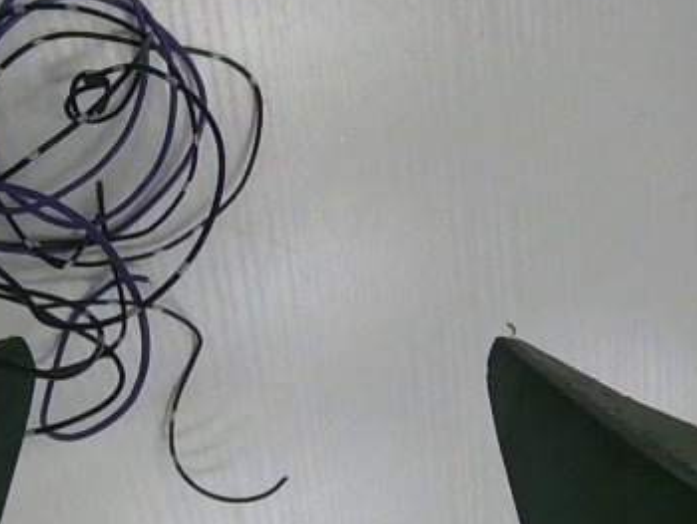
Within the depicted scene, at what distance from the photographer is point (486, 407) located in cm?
29.2

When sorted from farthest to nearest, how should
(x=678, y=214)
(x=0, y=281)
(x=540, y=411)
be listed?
(x=678, y=214)
(x=0, y=281)
(x=540, y=411)

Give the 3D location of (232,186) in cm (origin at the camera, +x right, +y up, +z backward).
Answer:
(-3.6, 2.2, -22.4)

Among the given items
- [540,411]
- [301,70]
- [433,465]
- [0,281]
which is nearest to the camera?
[540,411]

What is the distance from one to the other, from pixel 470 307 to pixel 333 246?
60 millimetres

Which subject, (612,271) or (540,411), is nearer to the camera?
(540,411)

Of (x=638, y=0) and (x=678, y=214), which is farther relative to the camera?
(x=678, y=214)

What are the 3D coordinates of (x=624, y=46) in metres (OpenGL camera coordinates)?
(0.092, 0.073, -0.275)

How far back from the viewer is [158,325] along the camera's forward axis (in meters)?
0.224

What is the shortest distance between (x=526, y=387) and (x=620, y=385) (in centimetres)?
20.7

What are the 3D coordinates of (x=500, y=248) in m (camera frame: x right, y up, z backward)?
(0.050, 0.004, -0.275)

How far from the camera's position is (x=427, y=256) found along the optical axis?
10.29 inches

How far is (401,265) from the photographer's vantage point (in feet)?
0.846

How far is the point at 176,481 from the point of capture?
0.241m

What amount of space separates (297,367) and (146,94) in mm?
99

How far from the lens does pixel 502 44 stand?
25.3 centimetres

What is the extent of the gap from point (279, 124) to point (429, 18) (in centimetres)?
5.7

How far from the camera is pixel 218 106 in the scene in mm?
216

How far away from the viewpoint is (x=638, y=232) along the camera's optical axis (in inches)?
11.87

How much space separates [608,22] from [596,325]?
0.110 metres

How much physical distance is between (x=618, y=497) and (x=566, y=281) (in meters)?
0.201

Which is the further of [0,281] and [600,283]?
[600,283]

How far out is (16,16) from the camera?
0.186 meters
